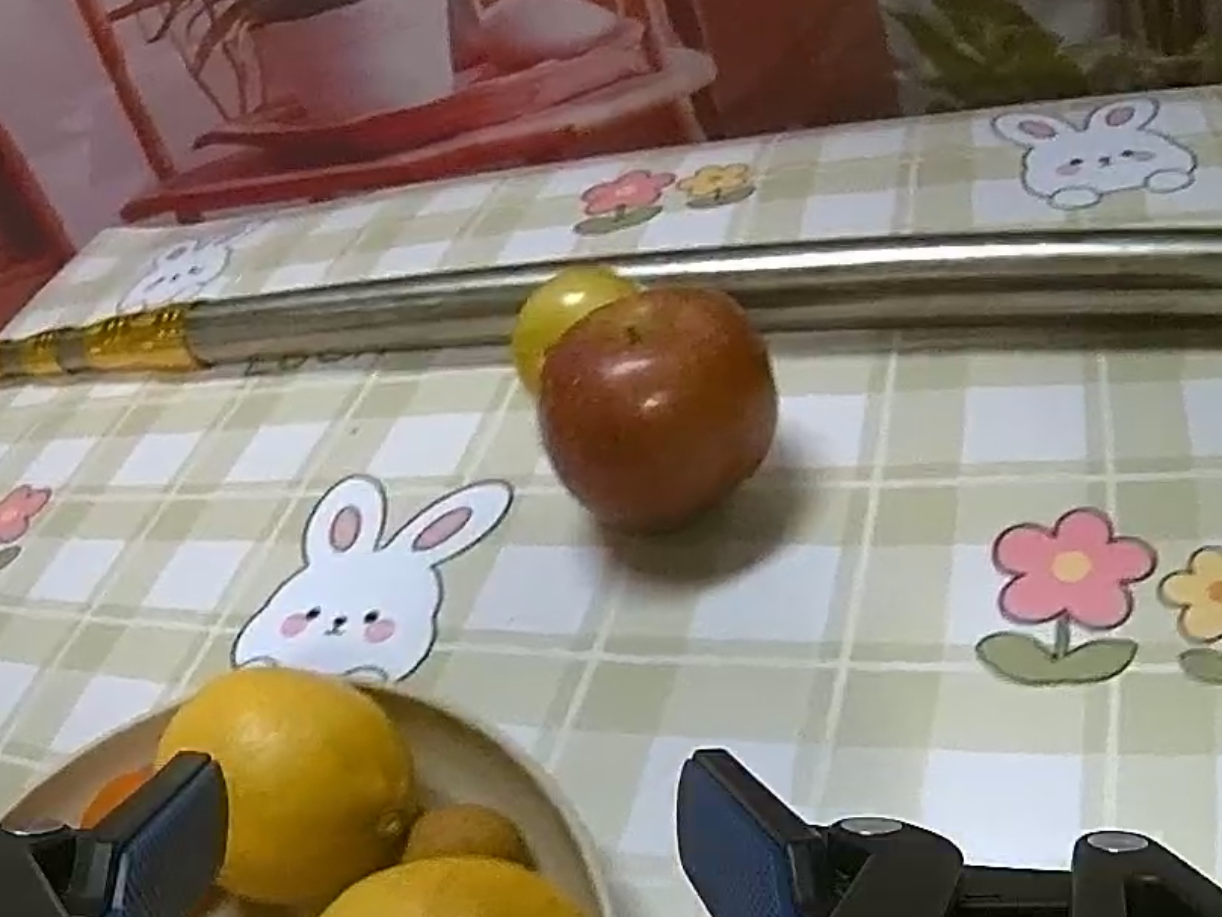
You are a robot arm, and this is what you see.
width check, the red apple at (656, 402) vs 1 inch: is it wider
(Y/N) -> Y
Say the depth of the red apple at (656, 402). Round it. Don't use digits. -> eleven inches
